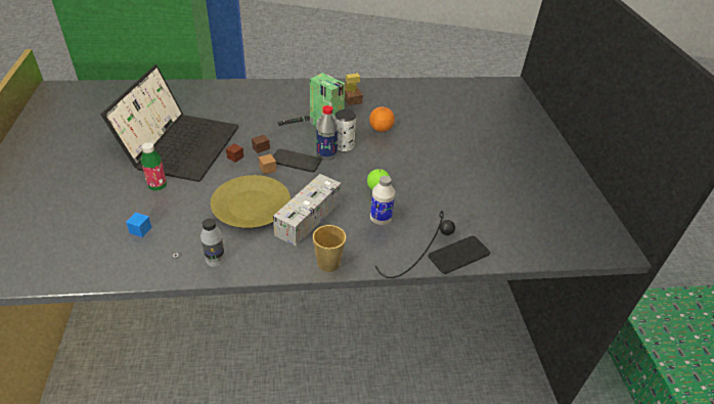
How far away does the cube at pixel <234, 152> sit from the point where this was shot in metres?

1.60

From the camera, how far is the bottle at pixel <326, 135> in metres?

1.60

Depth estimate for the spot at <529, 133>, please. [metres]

1.83

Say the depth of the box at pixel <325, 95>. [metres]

1.69

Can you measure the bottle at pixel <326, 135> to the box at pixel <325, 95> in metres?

0.16

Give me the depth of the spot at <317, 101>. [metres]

1.73

